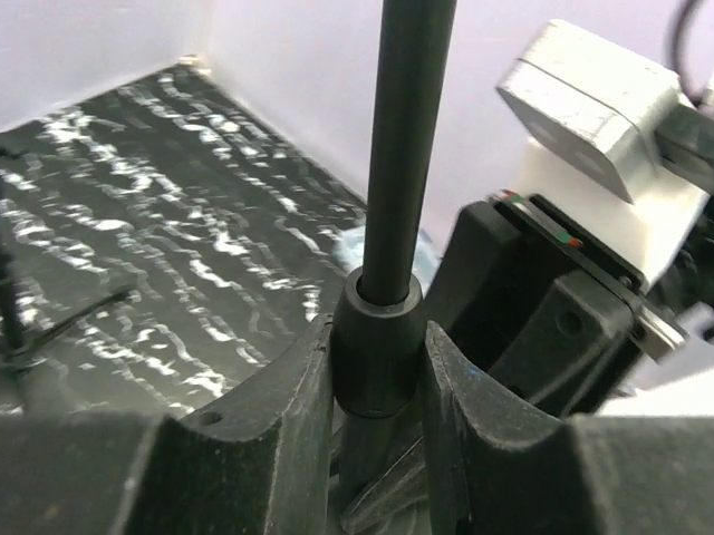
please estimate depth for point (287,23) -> Roughly 733 millimeters from the viewpoint.
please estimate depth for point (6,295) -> Roughly 373 millimeters from the viewpoint.
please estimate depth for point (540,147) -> Roughly 161 millimeters from the viewpoint.
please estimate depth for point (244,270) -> Roughly 634 millimeters from the viewpoint.
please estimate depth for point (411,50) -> Roughly 75 millimeters from the viewpoint.
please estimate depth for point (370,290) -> Roughly 109 millimeters from the viewpoint.
